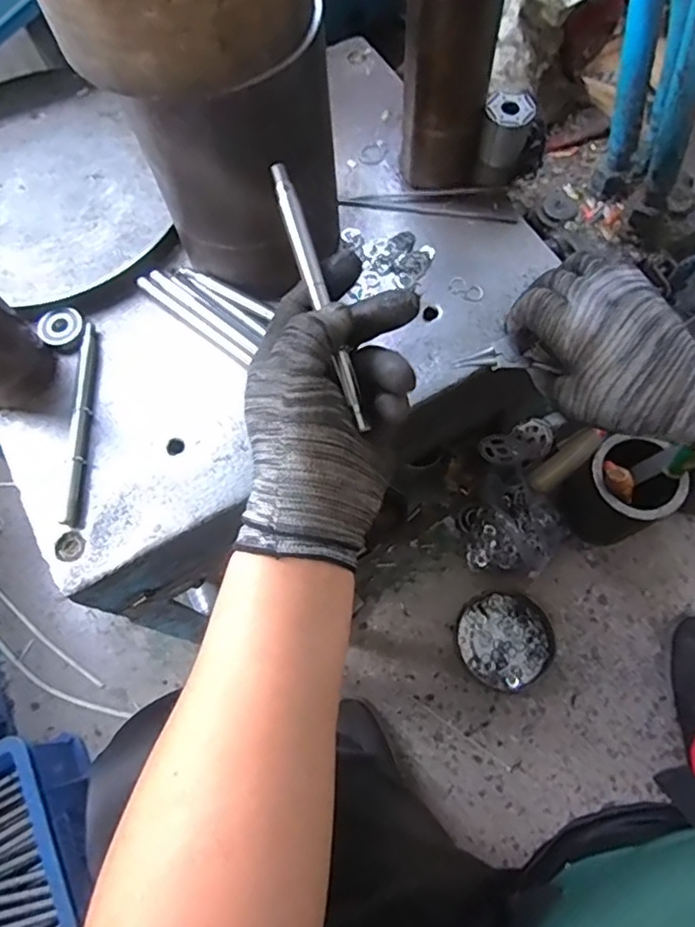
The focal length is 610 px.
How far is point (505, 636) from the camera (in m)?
0.794
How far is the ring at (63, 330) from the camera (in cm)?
49.0
